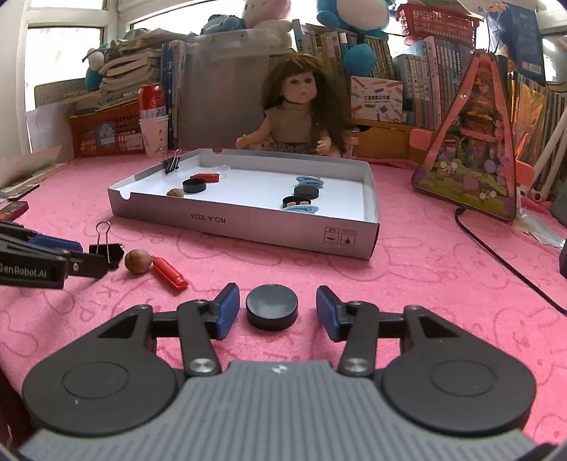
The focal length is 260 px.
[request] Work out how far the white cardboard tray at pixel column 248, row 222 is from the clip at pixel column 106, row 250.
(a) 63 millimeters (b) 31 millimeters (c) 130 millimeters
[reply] c
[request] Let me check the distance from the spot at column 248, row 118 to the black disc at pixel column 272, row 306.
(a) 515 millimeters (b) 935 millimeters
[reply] a
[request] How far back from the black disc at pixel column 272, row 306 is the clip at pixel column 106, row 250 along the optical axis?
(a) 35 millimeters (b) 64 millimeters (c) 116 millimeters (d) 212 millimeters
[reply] a
